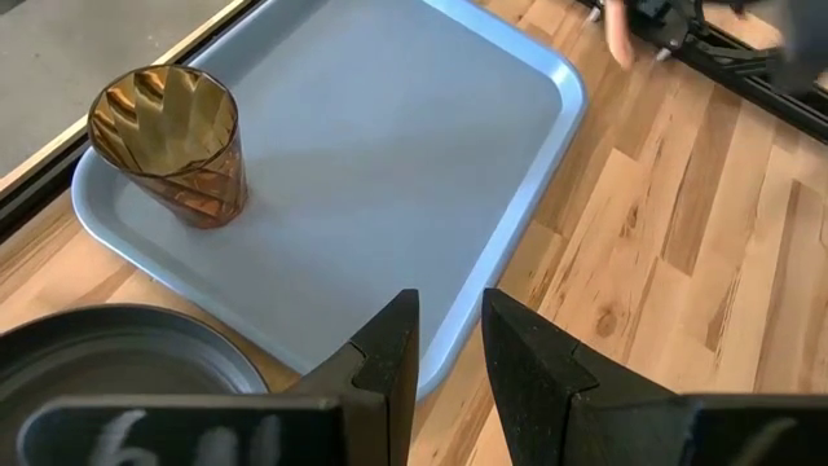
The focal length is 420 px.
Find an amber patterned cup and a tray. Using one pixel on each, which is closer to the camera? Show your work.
Amber patterned cup: at (162, 123), depth ≈ 31.0 cm
Tray: at (412, 109), depth ≈ 45.3 cm
Comparison: 31.0 < 45.3
Answer: amber patterned cup
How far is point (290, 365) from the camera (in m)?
0.317
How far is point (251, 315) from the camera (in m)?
0.342
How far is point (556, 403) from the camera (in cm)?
6.4
